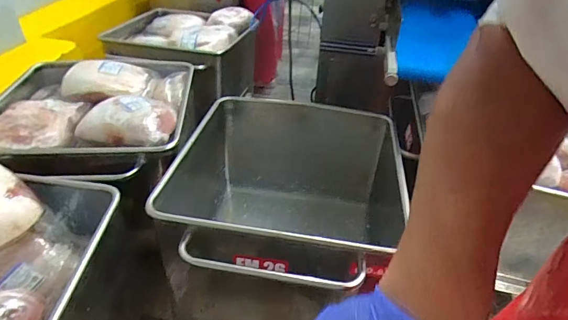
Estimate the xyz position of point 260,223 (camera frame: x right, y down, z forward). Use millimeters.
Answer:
(-88, 236, 1410)

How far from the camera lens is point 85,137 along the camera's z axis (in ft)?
3.861

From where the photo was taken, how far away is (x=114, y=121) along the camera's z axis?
1.165 metres

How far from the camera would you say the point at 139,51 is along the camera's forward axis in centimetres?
177.7

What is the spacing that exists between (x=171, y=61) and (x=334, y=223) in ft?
3.212

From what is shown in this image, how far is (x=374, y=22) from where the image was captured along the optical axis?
1.407 meters

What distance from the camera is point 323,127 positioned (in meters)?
1.466

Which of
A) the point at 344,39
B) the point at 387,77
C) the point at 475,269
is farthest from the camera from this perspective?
the point at 344,39

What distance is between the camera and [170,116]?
1.261 m

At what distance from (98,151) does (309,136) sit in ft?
2.456

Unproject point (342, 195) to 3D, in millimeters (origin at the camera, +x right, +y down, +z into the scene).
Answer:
(241, 147, 1559)

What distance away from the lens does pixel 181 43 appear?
1745mm

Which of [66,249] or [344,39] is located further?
[344,39]

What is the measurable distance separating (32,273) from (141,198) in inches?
18.26

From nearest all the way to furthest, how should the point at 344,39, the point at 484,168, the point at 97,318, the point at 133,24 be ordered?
the point at 484,168 < the point at 97,318 < the point at 344,39 < the point at 133,24

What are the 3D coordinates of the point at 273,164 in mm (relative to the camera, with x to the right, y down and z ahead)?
(-42, 18, 1560)

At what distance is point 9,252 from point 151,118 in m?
0.515

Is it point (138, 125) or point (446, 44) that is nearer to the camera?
point (138, 125)

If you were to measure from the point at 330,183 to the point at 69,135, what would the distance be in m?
0.973

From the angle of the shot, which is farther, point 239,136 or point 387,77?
point 239,136

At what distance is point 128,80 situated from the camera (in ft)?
4.791

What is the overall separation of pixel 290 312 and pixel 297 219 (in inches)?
13.37

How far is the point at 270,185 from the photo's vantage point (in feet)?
5.122
